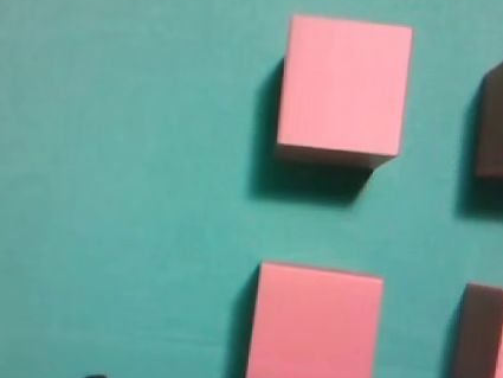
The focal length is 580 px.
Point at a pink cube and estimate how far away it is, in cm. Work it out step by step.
Pixel: (317, 316)
Edges: (254, 323), (375, 339)
Span in the image = √((375 − 254)² + (339 − 323)²) = 122 px
Actual span ≈ 2.9 cm
Distance = focal length × actual span ÷ span in the image = 580 × 2.9 ÷ 122 = 13.8 cm
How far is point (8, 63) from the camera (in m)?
0.165
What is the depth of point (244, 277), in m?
0.167
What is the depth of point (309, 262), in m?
0.167
